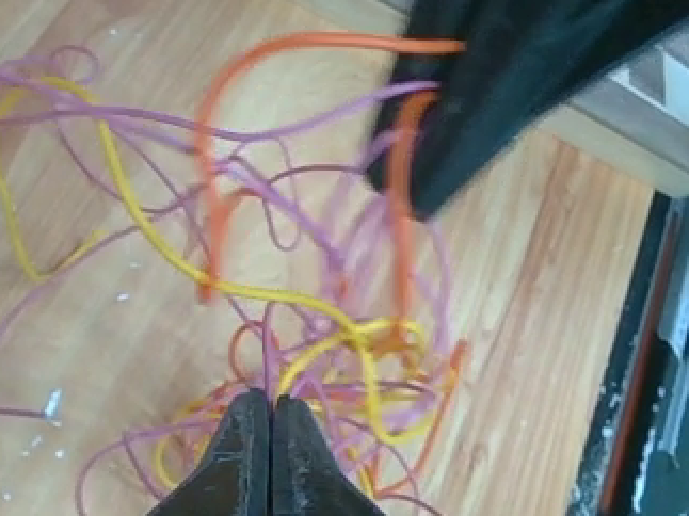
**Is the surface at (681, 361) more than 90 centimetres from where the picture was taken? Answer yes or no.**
No

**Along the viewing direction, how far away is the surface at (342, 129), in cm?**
34.1

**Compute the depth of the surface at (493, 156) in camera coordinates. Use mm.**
169

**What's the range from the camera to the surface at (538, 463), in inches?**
14.9

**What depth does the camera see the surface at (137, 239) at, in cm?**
27.2

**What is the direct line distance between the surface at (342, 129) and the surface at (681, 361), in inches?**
9.1

